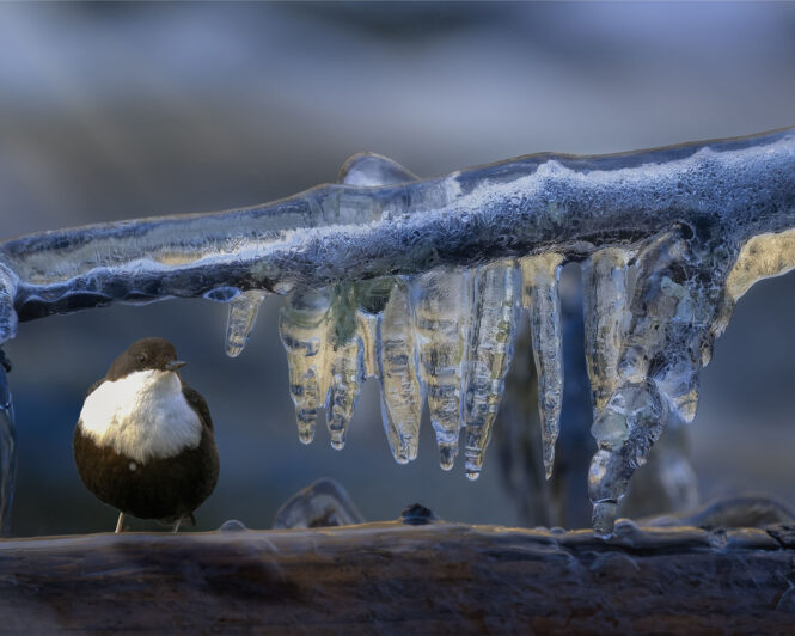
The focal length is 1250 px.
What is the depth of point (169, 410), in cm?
95.3
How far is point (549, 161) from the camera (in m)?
0.77
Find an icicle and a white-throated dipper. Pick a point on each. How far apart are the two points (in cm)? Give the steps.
Icicle: pixel (545, 344), depth ≈ 79.9 cm
White-throated dipper: pixel (146, 436), depth ≈ 93.3 cm
Gap across the image ≈ 29.2 cm
Depth gap = 93.3 - 79.9 = 13.4 cm
Distance = √(gap across the image² + depth gap²) = √(29.2² + 13.4²) = 32.1 cm
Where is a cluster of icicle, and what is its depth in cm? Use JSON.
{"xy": [421, 346], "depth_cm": 79.7}
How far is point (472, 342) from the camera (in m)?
0.79
